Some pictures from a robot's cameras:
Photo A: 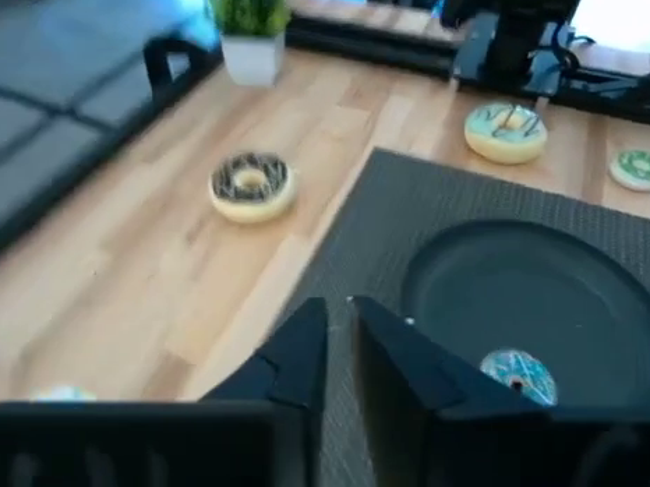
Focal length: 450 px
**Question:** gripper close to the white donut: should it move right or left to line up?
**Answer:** Right.

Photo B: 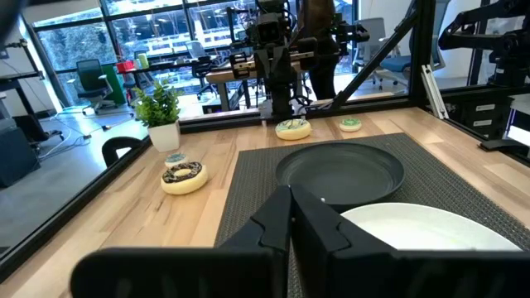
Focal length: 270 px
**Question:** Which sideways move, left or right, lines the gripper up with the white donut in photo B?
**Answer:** Left.

